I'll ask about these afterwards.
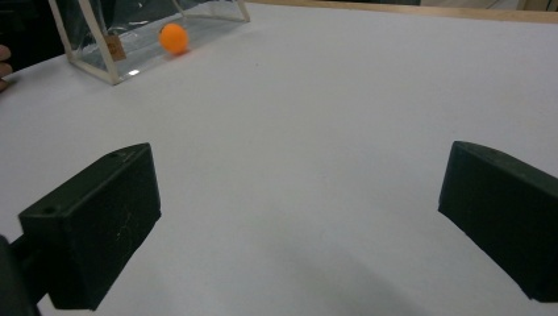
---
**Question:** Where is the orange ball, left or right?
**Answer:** left

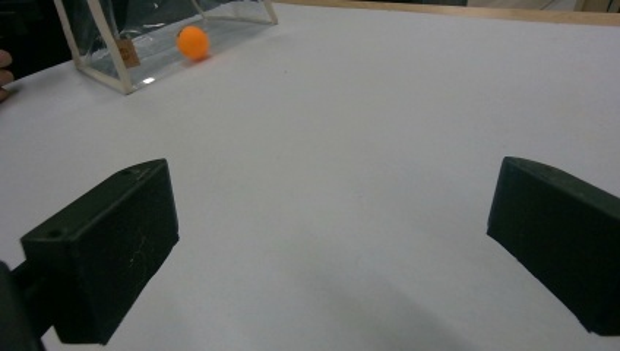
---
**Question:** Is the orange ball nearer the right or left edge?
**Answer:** left

